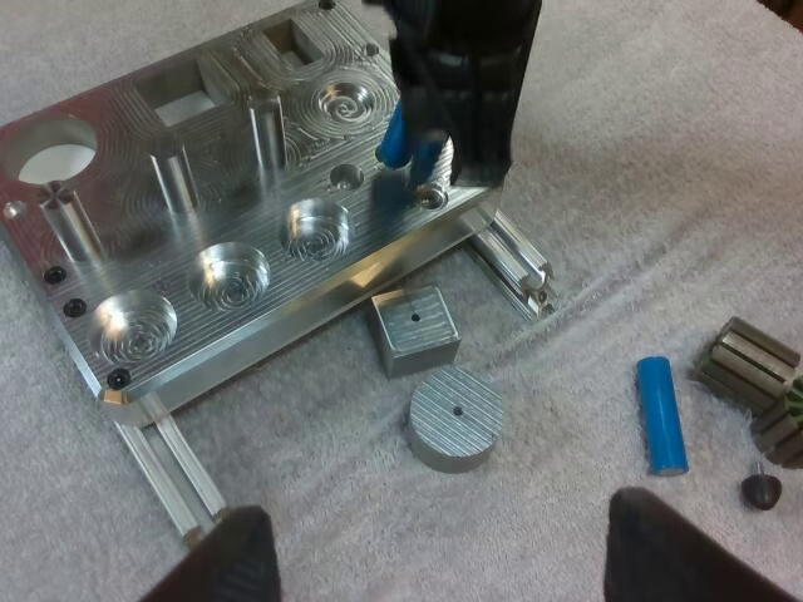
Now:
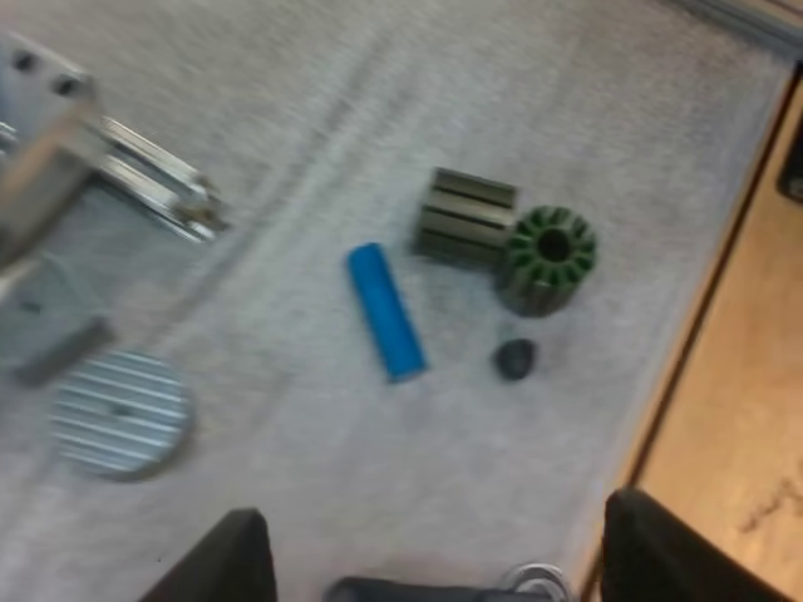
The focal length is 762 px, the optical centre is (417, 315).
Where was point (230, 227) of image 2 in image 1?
[552, 310]
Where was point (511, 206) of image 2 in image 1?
[794, 366]
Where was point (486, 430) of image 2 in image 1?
[720, 540]
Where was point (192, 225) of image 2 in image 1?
[529, 298]
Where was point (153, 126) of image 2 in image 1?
[514, 220]
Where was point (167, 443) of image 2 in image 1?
[481, 448]
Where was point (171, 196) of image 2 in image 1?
[523, 272]
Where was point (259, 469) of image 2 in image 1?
[530, 498]
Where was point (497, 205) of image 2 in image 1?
[783, 361]
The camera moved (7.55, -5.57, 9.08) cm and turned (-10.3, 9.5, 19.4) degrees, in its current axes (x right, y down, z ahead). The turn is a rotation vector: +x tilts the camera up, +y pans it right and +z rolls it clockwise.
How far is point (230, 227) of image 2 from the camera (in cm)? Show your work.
Match in image 1: (552, 310)
Lens distortion: small
With the camera's turn undone = (552, 310) rotated by (10.3, -9.5, -19.4) degrees = (395, 151)
Disparity in x = 395 - 230 = 165 px
Pixels from centre = 395 - 417 = -22 px
Depth = (focal length * move right - pixels from centre * move ahead) / disparity = (762 * 7.55 - (-22) * 9.08) / 165 = (5753.1 - (-199.76)) / 165 = 5952.86 / 165 = 36.1 cm
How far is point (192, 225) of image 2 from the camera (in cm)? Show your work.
Match in image 1: (529, 298)
Lens distortion: small
With the camera's turn undone = (529, 298) rotated by (10.3, -9.5, -19.4) degrees = (370, 146)
Disparity in x = 370 - 192 = 178 px
Pixels from centre = 370 - 417 = -47 px
Depth = (focal length * move right - pixels from centre * move ahead) / disparity = (762 * 7.55 - (-47) * 9.08) / 178 = (5753.1 - (-426.76)) / 178 = 6179.86 / 178 = 34.7 cm
